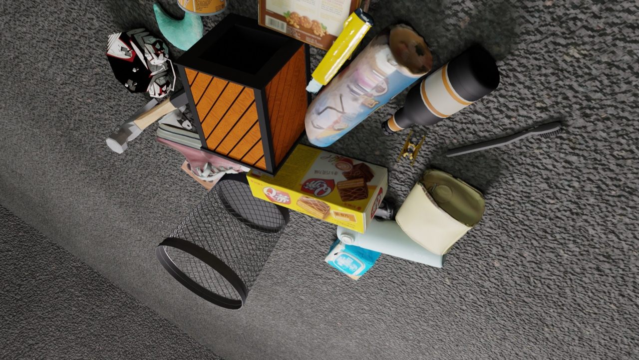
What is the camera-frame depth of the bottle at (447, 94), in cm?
61.2
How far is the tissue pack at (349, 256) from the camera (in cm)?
99.1
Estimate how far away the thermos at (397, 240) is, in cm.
86.9
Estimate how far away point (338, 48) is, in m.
0.600
